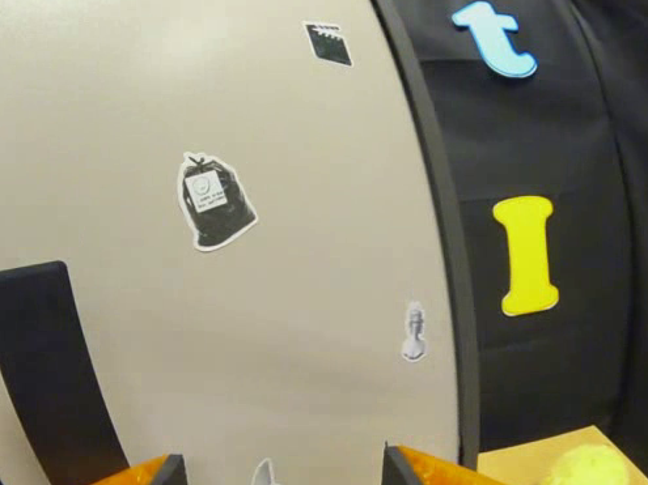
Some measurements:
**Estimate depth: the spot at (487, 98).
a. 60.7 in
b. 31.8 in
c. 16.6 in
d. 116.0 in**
b

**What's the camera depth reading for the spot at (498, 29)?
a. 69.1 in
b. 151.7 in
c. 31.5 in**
c

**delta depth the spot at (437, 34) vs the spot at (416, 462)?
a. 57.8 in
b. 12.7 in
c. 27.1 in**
c

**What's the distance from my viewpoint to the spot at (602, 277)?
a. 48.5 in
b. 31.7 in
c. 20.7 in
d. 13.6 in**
b

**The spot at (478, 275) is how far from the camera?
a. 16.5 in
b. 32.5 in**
b

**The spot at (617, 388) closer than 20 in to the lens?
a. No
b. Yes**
a

